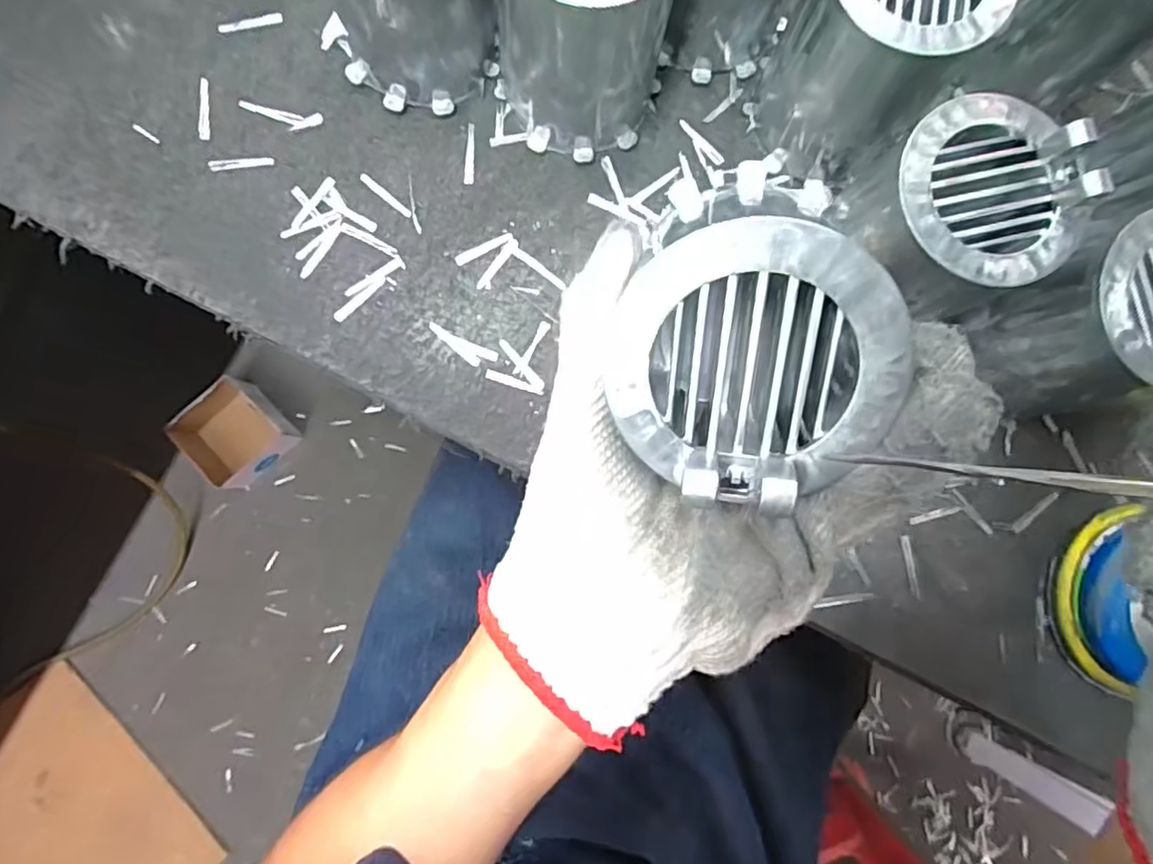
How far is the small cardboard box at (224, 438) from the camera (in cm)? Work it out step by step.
Endpoints: (198, 396), (265, 468)
Real size ≈ 16.4 cm
Size in the image = √((265 - 198)² + (468 - 396)²) = 98 px
Focal length ≈ 630 px
Distance = focal length × real size / size in the image = 630 × 16.4 / 98 = 105.4 cm
